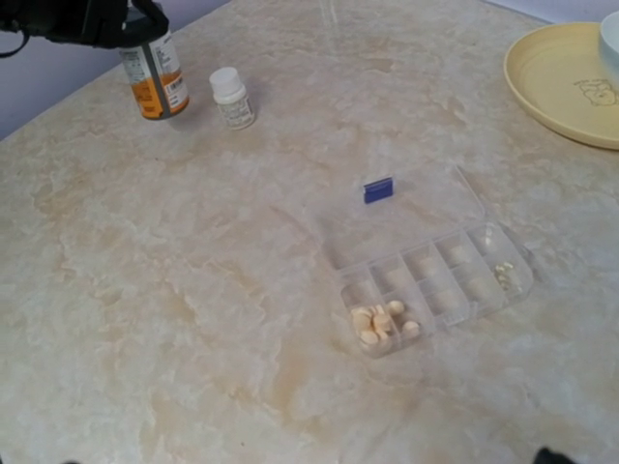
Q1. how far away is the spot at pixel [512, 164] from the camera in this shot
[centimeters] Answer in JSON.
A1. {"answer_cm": 40.2}

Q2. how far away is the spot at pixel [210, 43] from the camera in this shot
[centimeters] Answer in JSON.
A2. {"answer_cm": 65.0}

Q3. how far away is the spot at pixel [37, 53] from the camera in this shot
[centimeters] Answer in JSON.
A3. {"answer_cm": 63.1}

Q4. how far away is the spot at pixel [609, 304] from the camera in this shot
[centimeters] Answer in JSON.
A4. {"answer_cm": 30.5}

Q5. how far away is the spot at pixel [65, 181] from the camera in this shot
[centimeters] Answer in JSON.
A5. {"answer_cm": 51.9}

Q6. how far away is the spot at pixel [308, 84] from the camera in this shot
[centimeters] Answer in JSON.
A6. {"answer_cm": 53.5}

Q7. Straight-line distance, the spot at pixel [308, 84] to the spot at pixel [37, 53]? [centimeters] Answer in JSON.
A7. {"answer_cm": 40.9}

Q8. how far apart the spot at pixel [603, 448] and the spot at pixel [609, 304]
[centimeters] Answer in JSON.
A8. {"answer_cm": 10.0}

